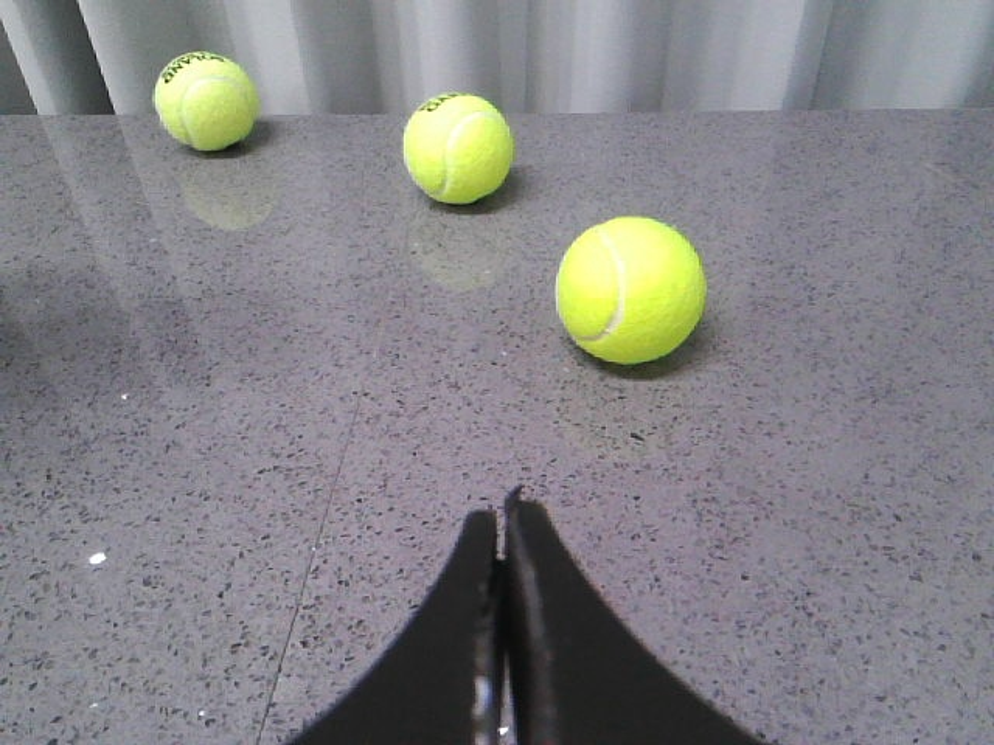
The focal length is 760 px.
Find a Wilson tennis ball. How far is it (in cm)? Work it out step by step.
Position in the image: (205, 97)
Opposite edges: (172, 135), (240, 66)
Size in the image = √((240 - 172)² + (135 - 66)²) = 97 px
Real size ≈ 6.7 cm
Distance = focal length × real size / size in the image = 760 × 6.7 / 97 = 52.5 cm
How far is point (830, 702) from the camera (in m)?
0.235
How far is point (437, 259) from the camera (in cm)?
44.0
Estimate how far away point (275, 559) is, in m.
0.279
